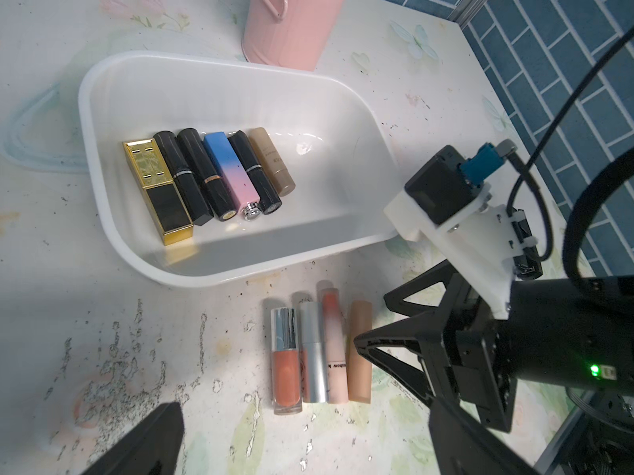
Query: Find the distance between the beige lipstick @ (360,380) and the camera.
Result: 23 centimeters.
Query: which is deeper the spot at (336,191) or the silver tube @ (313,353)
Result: The spot at (336,191).
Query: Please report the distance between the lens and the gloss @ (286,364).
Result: 20 centimeters.
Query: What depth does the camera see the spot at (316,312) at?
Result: 23 centimeters.
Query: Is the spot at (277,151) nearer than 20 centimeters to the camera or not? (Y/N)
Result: N.
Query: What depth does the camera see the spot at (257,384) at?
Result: 20 centimeters.
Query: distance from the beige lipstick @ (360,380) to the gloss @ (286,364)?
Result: 7 centimeters.
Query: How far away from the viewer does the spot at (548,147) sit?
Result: 61 centimeters.
